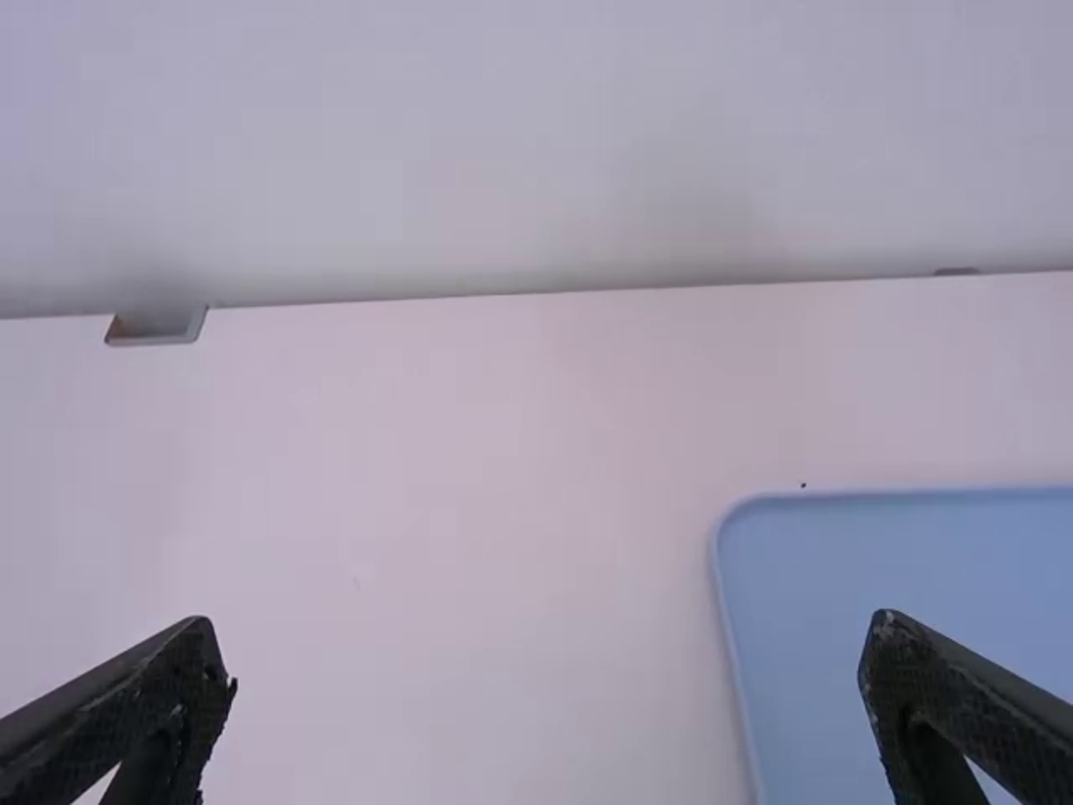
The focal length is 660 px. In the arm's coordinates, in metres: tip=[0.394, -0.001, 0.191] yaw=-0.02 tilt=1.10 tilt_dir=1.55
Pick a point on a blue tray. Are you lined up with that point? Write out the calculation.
Blue tray: pixel (855, 587)
Spot straight below the gripper: below the picture
Offset right in the picture ≈ 0.154 m
Offset up in the picture ≈ 0.098 m
Picture right, in the arm's axes = (cos(yaw), sin(yaw)) = (cos(-0.02), sin(-0.02)) = (1.000, -0.020)
Picture up, in the arm's axes = (-sin(yaw), cos(yaw)) = (0.020, 1.000)
Move = offset right · picture right + offset up · picture up = 0.154 · (1.000, -0.020) + 0.098 · (0.020, 1.000) = (0.156, 0.095) m
New position = tip + move = (0.394, -0.001) + (0.156, 0.095) = (0.550, 0.094) m
Distance to move = √(0.156² + 0.095²) = 0.183 m
Lined up (within 0.02 m)? 0.183 ≥ 0.02, so no
